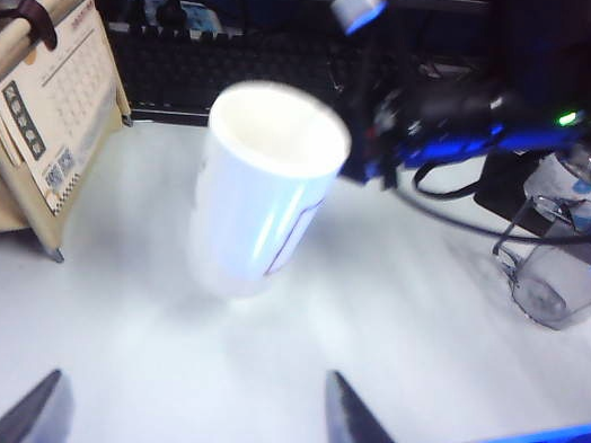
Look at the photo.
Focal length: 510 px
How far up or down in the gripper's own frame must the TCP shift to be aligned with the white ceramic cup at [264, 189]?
down: 5.8 cm
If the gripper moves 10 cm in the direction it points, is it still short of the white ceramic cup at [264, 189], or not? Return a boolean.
true
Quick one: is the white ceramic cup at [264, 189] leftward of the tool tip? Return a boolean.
false
